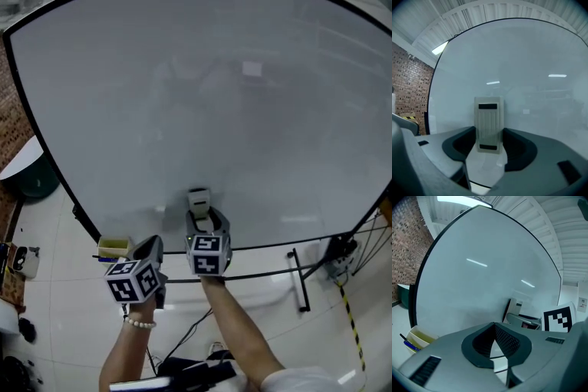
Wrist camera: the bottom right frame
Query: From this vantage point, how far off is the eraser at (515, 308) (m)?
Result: approximately 0.211 m
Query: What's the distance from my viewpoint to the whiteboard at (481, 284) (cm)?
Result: approximately 21.7 cm
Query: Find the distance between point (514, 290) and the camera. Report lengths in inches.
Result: approximately 10.2 in
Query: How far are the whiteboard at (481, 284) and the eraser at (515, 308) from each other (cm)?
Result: approximately 16.2 cm
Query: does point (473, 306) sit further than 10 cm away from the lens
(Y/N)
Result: Y
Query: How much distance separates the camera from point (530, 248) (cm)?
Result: approximately 23.6 cm
